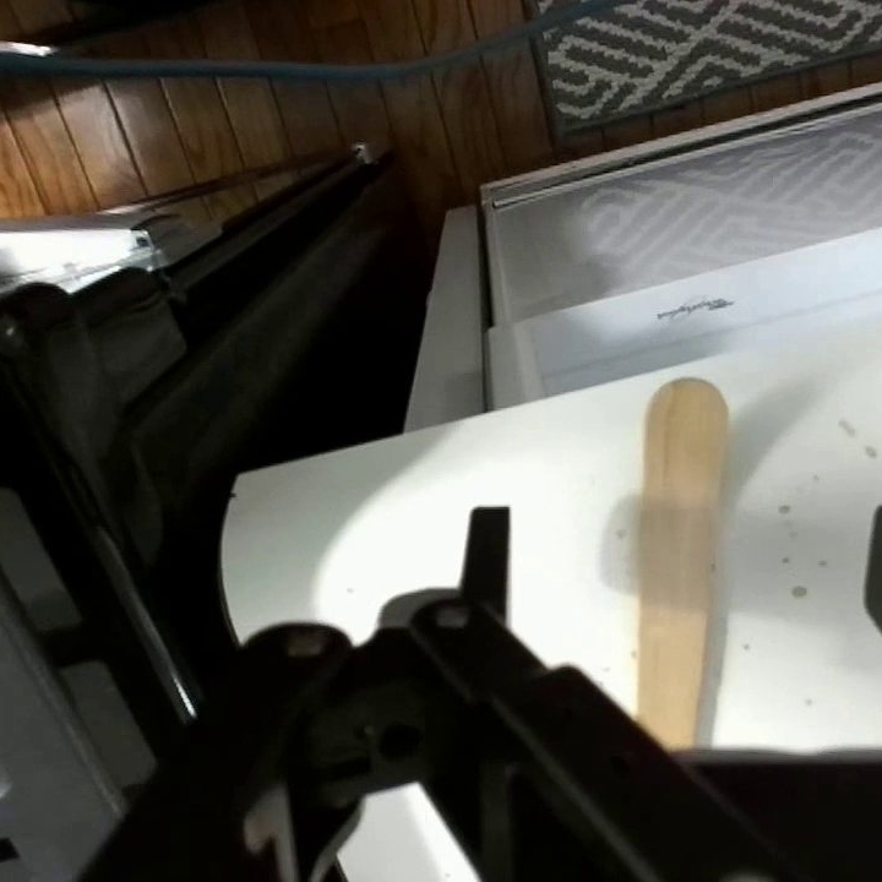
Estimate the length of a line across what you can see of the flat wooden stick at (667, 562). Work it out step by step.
Actual span ≈ 1.8 cm
Edges: (635, 560), (718, 566)
Apparent span = √((718 − 635)² + (566 − 560)²) = 83 px
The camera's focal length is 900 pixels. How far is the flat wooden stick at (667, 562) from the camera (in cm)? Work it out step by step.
Depth = focal length × actual span / apparent span = 900 × 1.8 / 83 = 19.5 cm
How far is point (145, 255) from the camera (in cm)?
27.7
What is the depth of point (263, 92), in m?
1.006
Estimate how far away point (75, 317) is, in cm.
19.1
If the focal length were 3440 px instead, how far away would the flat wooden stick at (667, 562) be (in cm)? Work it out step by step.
Depth = focal length × actual span / apparent span = 3440 × 1.8 / 83 = 74.6 cm
